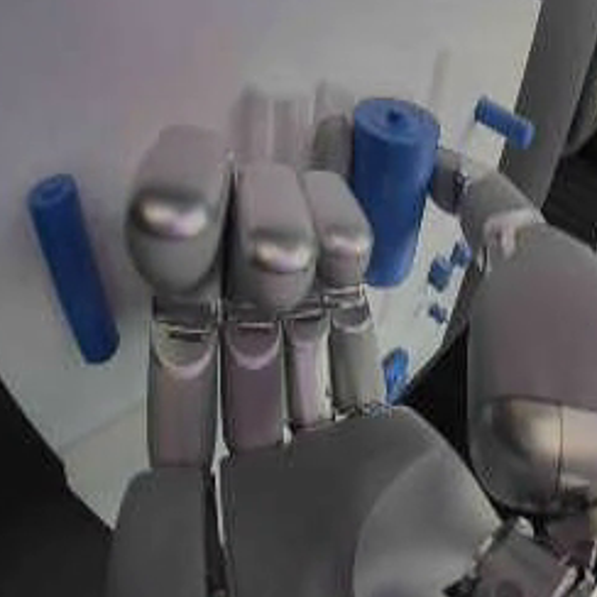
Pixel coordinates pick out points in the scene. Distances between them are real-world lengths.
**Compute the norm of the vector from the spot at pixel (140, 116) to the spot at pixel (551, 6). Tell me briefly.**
Roughly 35.2 cm in a straight line.

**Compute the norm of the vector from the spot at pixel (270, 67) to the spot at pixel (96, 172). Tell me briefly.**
Roughly 6.3 cm in a straight line.

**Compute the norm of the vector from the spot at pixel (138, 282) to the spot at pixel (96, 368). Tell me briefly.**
Roughly 3.6 cm in a straight line.

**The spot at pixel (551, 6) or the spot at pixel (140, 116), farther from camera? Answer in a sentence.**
That's the spot at pixel (551, 6).

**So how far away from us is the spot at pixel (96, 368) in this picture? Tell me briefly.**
12.6 cm from the camera.

